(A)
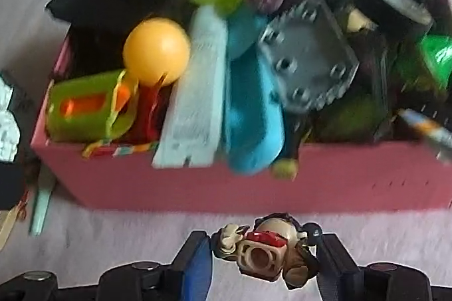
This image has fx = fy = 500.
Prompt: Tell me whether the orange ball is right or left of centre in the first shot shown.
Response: Left

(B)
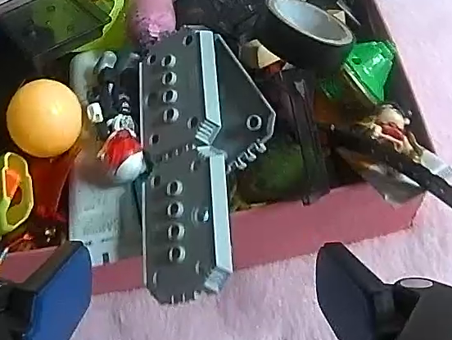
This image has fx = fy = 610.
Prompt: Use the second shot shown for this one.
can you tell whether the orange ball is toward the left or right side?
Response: Left

